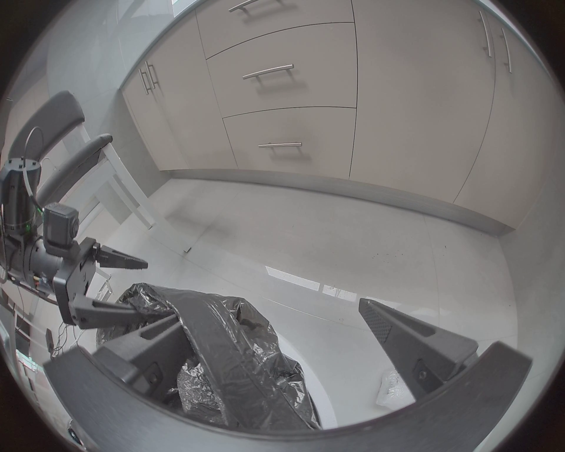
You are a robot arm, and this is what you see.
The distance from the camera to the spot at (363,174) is 17.0 in.
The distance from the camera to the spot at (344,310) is 12.4 in.
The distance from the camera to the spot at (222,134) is 20.5 in.
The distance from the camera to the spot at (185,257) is 19.1 in.
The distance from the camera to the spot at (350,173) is 17.7 in.
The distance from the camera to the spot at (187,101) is 17.4 in.
